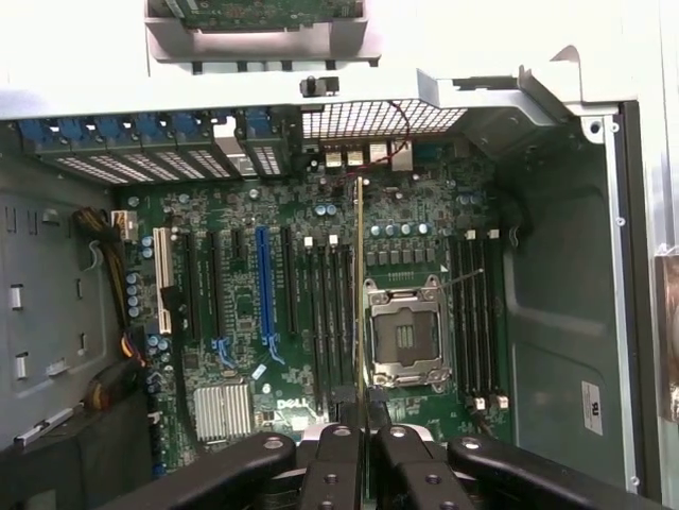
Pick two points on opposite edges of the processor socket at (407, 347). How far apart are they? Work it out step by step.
Physical span ≈ 8.3 cm
Opposite edges: (404, 289), (410, 385)
Apparent span = √((410 - 404)² + (385 - 289)²) = 96 px
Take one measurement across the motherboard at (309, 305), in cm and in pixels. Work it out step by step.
Physical span ≈ 32.1 cm
Opposite edges: (132, 322), (502, 287)
Apparent span = √((502 - 132)² + (322 - 287)²) = 372 px
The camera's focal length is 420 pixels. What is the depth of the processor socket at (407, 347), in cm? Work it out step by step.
Depth = focal length · physical span / apparent span = 420 · 8.3 / 96 = 36.3 cm
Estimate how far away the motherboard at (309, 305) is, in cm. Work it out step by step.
Depth = focal length · physical span / apparent span = 420 · 32.1 / 372 = 36.2 cm
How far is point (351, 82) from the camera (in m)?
0.211
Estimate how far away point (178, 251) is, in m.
0.353
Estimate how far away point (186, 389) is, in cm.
35.3
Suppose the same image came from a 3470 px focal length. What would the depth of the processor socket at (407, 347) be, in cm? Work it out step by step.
Depth = focal length · physical span / apparent span = 3470 · 8.3 / 96 = 300.0 cm
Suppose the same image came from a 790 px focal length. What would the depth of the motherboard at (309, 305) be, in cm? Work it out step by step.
Depth = focal length · physical span / apparent span = 790 · 32.1 / 372 = 68.2 cm
